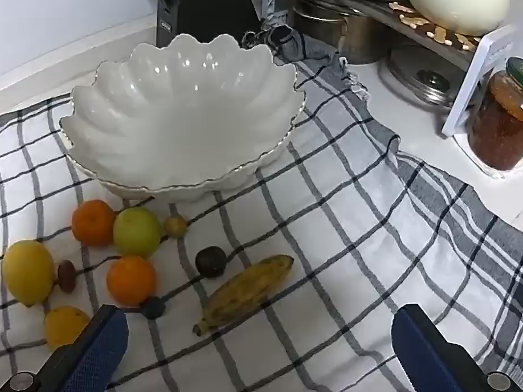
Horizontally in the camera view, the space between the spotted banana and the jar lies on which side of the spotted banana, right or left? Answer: right
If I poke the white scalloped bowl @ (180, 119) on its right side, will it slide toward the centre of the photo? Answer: no
